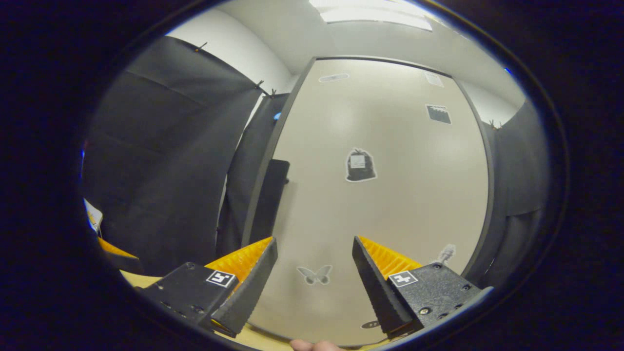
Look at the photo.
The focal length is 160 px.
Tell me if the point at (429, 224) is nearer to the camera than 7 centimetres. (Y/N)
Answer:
N
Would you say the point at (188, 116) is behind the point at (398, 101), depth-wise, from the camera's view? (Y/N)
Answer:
Y
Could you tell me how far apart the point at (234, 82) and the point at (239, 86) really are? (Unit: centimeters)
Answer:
about 5.1 centimetres
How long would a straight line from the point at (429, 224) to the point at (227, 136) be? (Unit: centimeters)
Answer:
about 91.0 centimetres
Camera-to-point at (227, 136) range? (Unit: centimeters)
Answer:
about 73.3 centimetres
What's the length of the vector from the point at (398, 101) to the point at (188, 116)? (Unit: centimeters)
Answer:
about 80.6 centimetres
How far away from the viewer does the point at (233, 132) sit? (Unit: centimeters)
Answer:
about 77.3 centimetres
